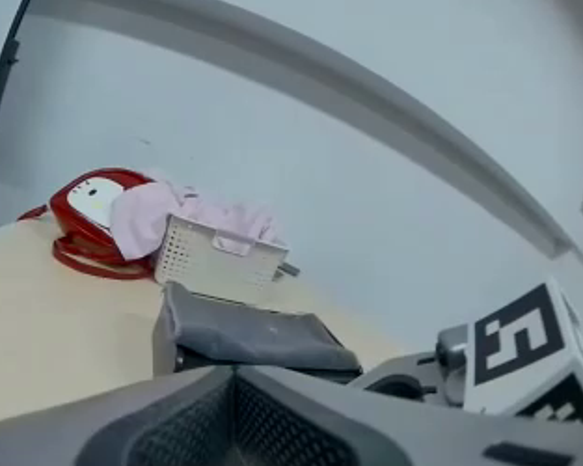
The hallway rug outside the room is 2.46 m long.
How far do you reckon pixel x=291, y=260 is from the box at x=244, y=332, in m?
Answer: 0.814 meters
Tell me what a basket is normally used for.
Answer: holding and storing things
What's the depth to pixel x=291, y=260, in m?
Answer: 1.116 meters
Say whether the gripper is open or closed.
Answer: I can't tell for certain from this view whether the gripper is open or closed.
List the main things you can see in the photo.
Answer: red bag, basket, pink cloth, grey object, black-and-white marker, gripper
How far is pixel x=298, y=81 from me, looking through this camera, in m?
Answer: 0.948 meters
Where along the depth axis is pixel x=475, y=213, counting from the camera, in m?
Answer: 1.372 meters
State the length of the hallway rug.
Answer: The hallway rug is 2.46 m long.
